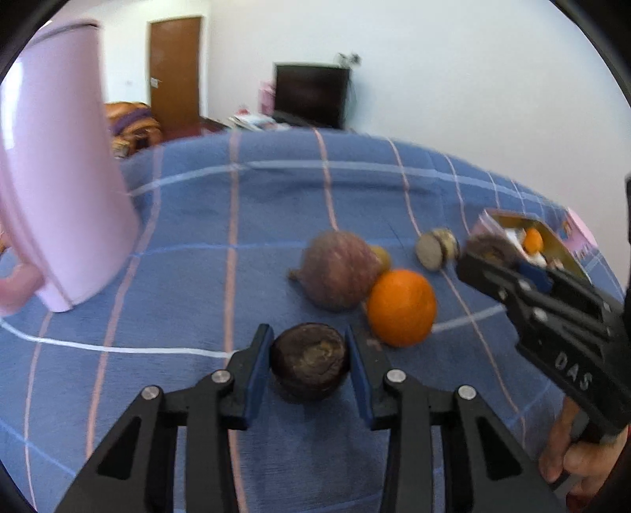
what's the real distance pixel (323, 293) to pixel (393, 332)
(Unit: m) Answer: 0.05m.
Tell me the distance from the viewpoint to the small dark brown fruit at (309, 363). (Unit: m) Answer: 0.10m.
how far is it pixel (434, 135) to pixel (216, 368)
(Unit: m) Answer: 1.36m.
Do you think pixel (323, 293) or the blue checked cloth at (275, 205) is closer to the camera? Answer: Pixel (323, 293).
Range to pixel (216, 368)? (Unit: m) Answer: 0.12m.
